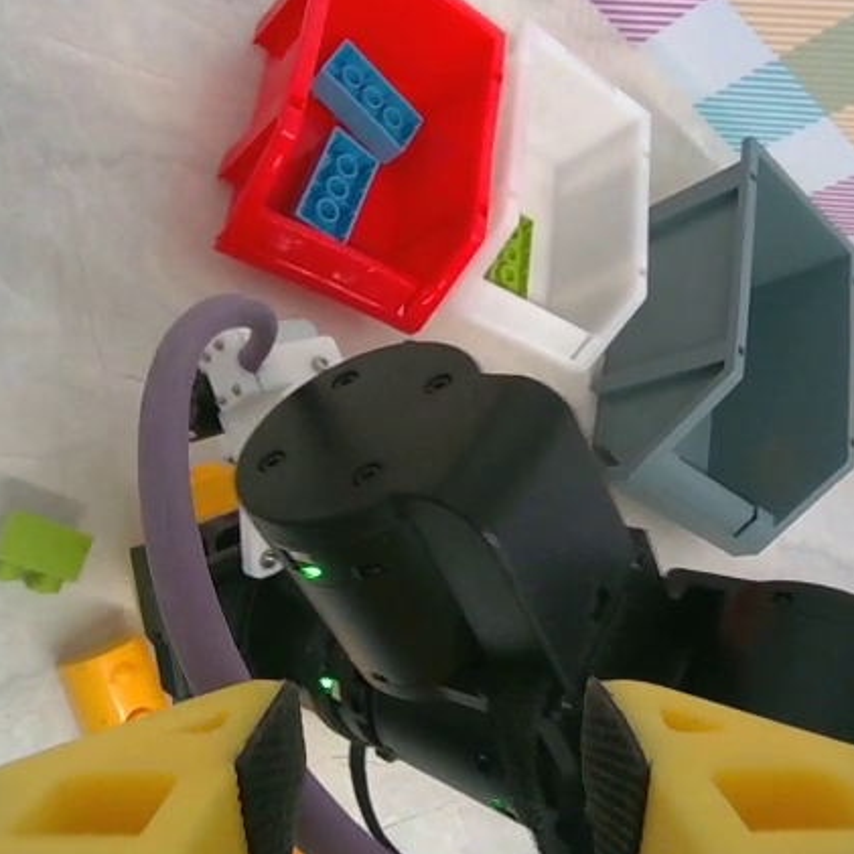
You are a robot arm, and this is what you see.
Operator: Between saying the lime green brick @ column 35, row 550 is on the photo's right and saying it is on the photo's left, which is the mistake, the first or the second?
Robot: the first
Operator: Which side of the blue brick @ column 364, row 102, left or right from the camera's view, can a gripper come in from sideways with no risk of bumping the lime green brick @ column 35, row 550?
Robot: right
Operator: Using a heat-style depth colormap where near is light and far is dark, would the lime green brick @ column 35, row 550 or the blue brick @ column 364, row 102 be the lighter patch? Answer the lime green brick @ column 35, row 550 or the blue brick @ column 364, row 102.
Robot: the lime green brick
